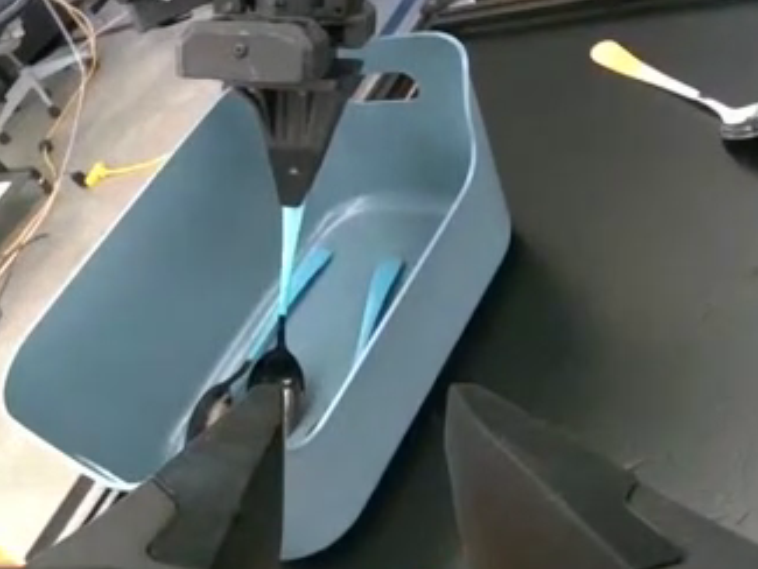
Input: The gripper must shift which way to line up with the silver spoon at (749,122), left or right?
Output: right
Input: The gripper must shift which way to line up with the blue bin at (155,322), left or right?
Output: left
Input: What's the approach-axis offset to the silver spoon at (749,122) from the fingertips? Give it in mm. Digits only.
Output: 294
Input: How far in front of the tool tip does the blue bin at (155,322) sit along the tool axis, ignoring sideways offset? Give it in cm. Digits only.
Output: 32.9
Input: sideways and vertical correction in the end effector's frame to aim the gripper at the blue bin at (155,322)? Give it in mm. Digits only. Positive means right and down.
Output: -96, 125
